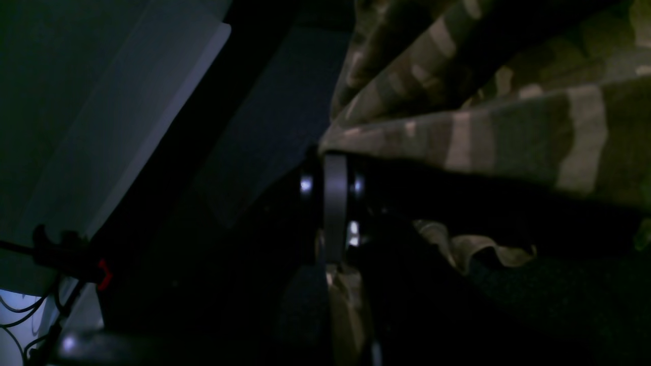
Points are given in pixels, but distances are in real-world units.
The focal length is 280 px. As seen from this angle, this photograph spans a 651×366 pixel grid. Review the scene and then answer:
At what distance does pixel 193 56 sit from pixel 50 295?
51.2cm

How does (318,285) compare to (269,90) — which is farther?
(269,90)

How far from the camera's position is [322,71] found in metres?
0.296

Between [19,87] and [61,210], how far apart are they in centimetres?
21.6

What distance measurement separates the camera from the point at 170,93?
532mm

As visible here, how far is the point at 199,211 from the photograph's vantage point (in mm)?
350

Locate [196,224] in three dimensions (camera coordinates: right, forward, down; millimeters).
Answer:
(-167, 344, 49)

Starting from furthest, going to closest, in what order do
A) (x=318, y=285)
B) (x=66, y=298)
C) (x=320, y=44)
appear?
(x=66, y=298), (x=320, y=44), (x=318, y=285)

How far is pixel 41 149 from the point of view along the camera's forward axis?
444 millimetres

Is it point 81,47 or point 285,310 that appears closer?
point 285,310

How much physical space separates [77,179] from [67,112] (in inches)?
4.76

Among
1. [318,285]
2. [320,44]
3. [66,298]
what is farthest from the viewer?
[66,298]

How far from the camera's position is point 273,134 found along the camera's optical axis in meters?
0.312

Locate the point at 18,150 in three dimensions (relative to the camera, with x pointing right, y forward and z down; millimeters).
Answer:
(-496, 427, -56)

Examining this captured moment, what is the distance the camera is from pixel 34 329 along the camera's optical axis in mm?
473

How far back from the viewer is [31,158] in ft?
1.450

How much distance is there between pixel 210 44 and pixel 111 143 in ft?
0.855

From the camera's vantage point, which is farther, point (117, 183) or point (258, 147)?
point (117, 183)

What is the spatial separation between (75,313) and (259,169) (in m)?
0.415

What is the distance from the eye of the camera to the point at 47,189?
47.1 centimetres

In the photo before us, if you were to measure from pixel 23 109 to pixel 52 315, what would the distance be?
342mm

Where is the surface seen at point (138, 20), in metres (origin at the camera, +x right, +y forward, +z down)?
(-0.322, 0.455, -0.277)

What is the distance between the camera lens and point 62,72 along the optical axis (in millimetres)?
423
